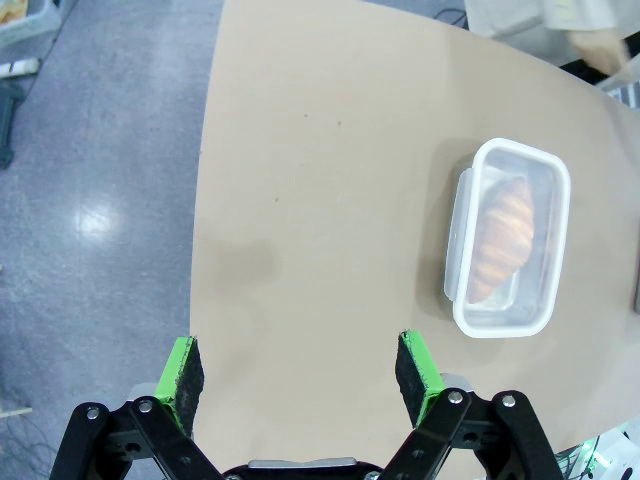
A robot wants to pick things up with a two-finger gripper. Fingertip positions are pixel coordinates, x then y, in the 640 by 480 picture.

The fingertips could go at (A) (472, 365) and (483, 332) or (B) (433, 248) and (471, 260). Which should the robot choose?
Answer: B

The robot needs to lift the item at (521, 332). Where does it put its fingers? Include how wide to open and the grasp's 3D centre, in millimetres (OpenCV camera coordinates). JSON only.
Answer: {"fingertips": [[485, 342], [489, 307]], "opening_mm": 43, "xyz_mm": [194, 92, 383]}

